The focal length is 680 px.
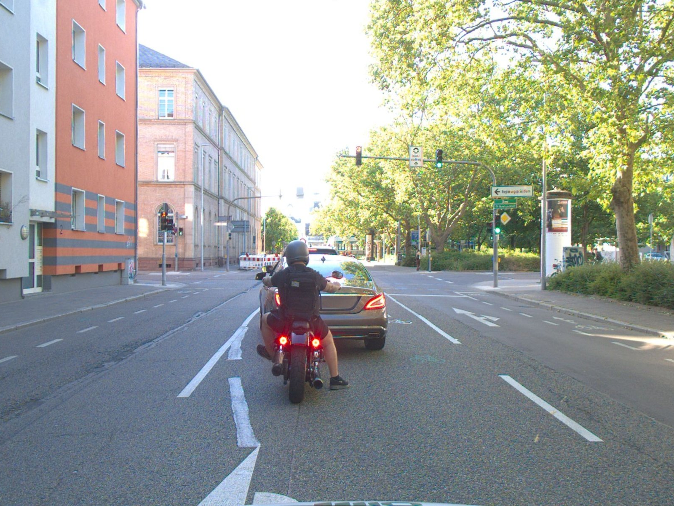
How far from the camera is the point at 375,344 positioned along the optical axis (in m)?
10.5

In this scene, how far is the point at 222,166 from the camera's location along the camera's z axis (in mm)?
60488

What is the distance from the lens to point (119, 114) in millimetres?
28533

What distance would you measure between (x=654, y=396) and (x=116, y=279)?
24828 mm

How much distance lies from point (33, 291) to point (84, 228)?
12.9ft

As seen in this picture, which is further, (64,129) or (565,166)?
(565,166)

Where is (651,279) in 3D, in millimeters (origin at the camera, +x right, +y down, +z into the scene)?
(8399, 682, 18217)

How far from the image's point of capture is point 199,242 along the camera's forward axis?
50755 millimetres

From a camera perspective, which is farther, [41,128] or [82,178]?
[82,178]

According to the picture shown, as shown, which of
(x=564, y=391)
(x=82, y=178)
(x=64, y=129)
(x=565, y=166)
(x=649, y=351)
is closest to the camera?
(x=564, y=391)

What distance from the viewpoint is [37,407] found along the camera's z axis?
276 inches

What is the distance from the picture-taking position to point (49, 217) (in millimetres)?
20821

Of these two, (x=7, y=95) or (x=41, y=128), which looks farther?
(x=41, y=128)

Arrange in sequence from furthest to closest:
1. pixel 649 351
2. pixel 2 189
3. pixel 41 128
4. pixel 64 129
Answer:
1. pixel 64 129
2. pixel 41 128
3. pixel 2 189
4. pixel 649 351

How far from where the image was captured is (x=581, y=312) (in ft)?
59.4

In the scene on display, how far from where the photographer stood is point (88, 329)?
1368 centimetres

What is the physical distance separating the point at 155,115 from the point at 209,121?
8757 mm

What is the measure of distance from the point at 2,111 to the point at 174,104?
3029 cm

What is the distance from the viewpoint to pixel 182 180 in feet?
158

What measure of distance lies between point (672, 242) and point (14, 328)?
16.3 meters

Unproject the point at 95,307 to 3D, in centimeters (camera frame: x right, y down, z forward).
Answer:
(-660, 141, 1859)

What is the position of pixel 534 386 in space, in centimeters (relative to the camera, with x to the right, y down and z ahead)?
(232, 149, 800)

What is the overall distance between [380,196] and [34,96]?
5153 centimetres
